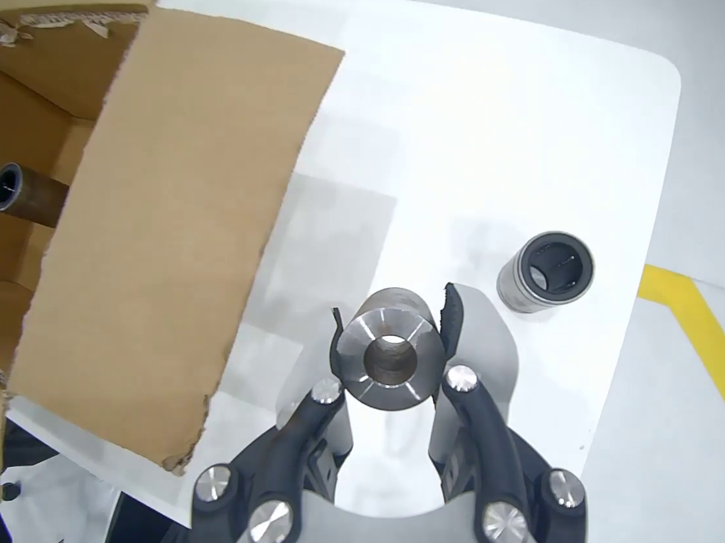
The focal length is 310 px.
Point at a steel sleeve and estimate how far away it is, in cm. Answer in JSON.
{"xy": [393, 360], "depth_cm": 10.2}
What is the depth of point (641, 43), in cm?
94.1
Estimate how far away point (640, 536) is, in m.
0.76
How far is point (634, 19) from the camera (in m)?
0.95
